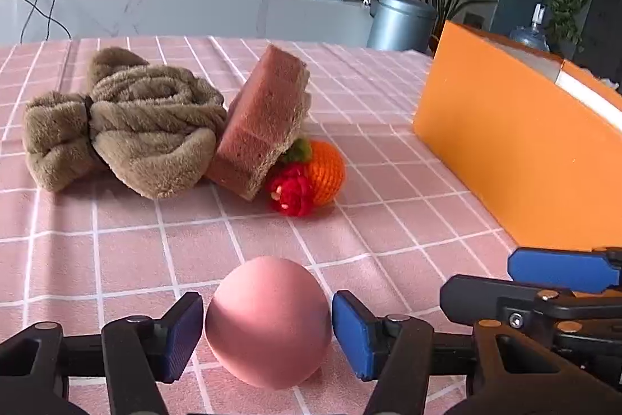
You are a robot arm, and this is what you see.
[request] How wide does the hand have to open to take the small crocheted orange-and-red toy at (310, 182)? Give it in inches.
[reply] 1.6 inches
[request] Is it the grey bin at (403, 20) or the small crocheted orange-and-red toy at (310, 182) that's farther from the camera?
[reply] the grey bin
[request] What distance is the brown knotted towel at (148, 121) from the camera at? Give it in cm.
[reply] 22.8 centimetres
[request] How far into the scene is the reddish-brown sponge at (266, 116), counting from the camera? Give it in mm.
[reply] 216 millimetres
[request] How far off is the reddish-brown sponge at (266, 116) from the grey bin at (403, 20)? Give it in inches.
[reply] 57.6 inches
